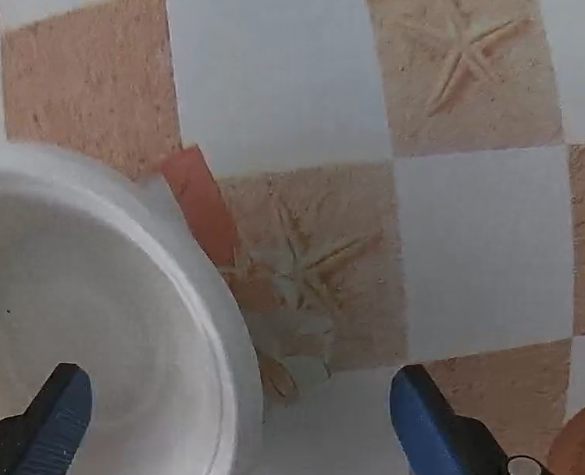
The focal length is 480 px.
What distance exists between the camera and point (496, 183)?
139 millimetres

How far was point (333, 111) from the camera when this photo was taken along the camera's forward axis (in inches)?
5.46

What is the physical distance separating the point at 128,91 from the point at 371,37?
2.97 inches

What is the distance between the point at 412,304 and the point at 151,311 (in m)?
0.08

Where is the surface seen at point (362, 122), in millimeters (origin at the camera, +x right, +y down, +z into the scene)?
(21, -34, 139)

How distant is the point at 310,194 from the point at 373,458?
3.43 inches

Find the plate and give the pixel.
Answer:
(32,333)

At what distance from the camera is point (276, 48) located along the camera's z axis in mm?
137

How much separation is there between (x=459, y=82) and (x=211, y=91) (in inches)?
2.96

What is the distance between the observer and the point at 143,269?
13.0cm

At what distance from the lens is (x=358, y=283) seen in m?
0.14

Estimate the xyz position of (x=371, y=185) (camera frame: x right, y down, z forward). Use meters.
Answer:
(0.023, -0.015, 0.140)

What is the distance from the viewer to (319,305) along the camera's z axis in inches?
5.63

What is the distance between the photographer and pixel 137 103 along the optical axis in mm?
139

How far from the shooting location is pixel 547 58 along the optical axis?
0.442 feet
